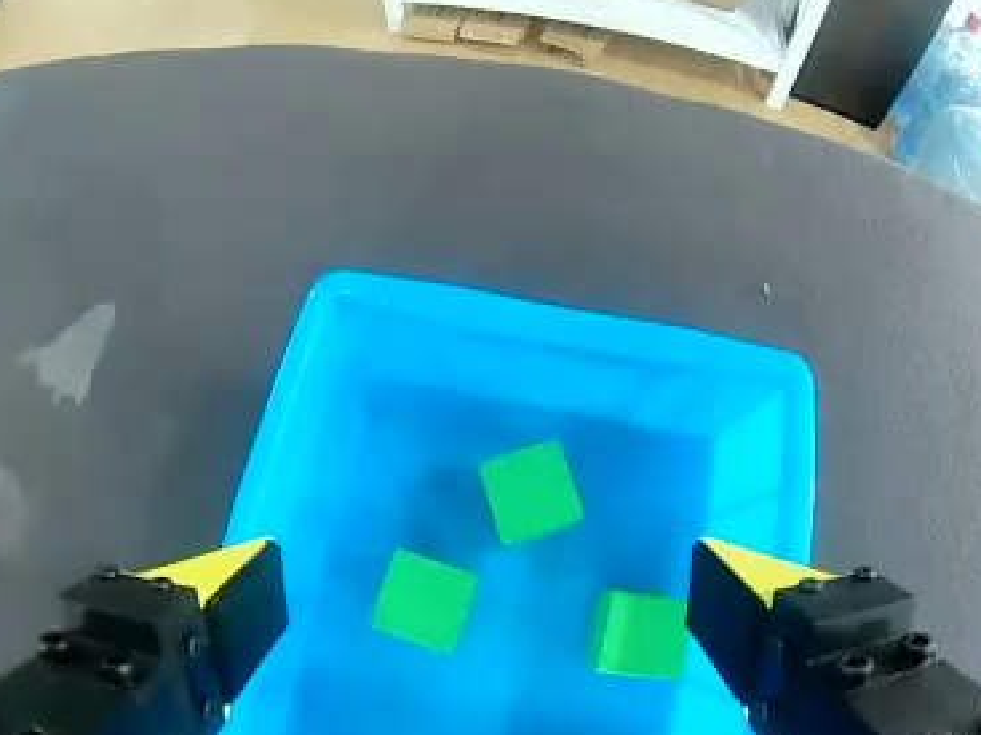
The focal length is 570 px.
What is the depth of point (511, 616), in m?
0.20
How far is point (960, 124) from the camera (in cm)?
89.8
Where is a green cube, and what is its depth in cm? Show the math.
Pixel: (527, 482)
Endpoints: (518, 453), (544, 534)
Size in pixels = √((544 − 518)² + (534 − 453)²) = 85 px
True size ≈ 2.9 cm
Depth = focal length × true size / size in pixels = 570 × 2.9 / 85 = 19.4 cm
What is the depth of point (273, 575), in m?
0.10
